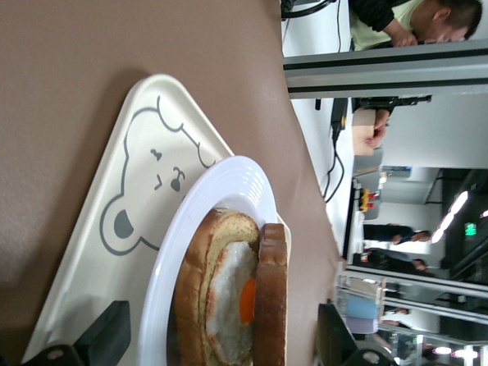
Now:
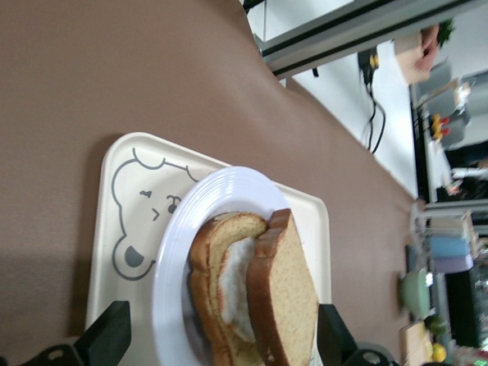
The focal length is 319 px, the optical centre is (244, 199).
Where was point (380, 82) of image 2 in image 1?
[340, 143]
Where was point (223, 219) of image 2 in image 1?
[227, 213]
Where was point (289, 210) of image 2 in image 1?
[282, 226]
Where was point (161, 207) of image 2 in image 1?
[165, 177]
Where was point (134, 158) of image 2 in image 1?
[156, 109]
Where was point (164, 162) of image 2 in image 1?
[181, 127]
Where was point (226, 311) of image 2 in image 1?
[214, 320]
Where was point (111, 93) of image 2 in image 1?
[154, 23]
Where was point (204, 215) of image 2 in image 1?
[215, 200]
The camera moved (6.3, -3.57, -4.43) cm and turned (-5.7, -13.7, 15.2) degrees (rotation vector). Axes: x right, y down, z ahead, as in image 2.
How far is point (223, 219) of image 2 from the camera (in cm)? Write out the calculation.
In image 1: (227, 213)
Lens distortion: small
With the camera's turn undone = (227, 213) rotated by (5.7, 13.7, -15.2) degrees = (303, 175)
Disparity in x = 303 - 223 = 80 px
Pixels from centre = 303 - 244 = 59 px
Depth = (focal length * move right - pixels from centre * move ahead) / disparity = (319 * 6.3 - 59 * (-4.43)) / 80 = (2009.7 - (-261.37)) / 80 = 2271.07 / 80 = 28.4 cm
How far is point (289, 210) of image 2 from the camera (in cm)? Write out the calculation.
In image 1: (282, 226)
Lens distortion: small
With the camera's turn undone = (282, 226) rotated by (5.7, 13.7, -15.2) degrees = (364, 173)
Disparity in x = 364 - 289 = 75 px
Pixels from centre = 364 - 244 = 120 px
Depth = (focal length * move right - pixels from centre * move ahead) / disparity = (319 * 6.3 - 120 * (-4.43)) / 75 = (2009.7 - (-531.6)) / 75 = 2541.3 / 75 = 33.9 cm
